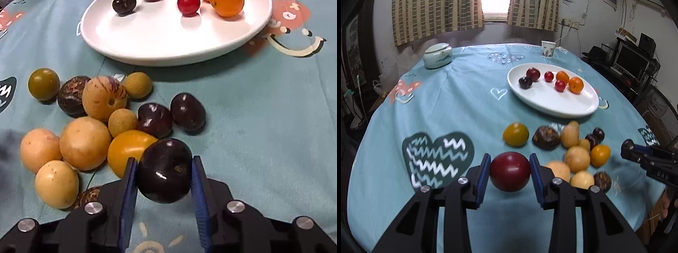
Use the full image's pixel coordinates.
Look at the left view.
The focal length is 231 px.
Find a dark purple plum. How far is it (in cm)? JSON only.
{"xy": [164, 175], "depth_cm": 10.9}
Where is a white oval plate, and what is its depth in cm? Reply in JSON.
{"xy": [161, 40], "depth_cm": 27.1}
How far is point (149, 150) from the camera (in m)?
0.120
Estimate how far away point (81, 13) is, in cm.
38.0
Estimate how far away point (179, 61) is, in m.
0.213
